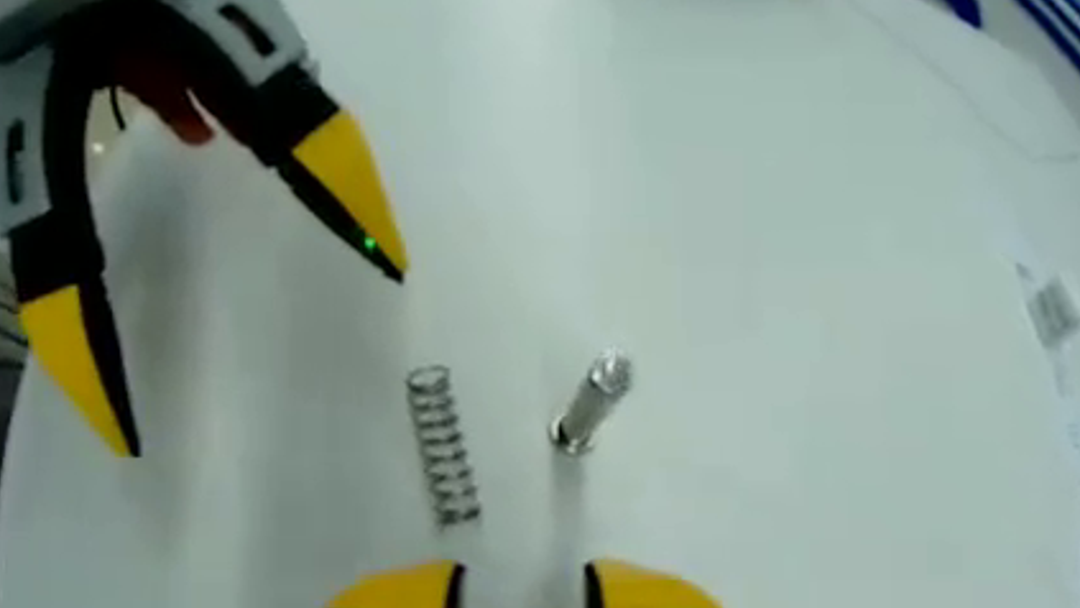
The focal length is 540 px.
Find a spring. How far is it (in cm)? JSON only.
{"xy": [448, 471], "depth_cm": 16.6}
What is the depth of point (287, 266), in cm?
20.3
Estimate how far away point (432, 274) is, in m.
0.208
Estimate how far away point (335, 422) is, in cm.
17.5
